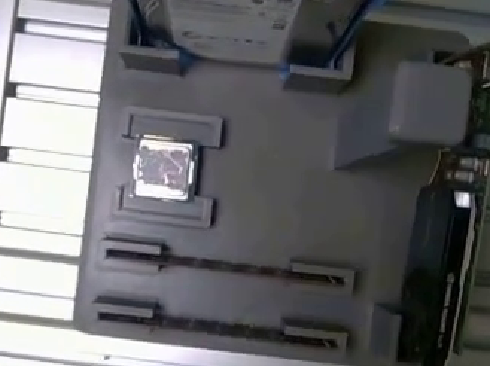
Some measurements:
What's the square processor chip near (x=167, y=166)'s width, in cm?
3.6
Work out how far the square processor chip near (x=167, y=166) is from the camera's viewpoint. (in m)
0.340
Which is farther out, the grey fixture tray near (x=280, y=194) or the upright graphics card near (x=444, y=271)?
grey fixture tray
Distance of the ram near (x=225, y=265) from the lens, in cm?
35.1
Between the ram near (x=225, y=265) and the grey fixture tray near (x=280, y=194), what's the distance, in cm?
5.4
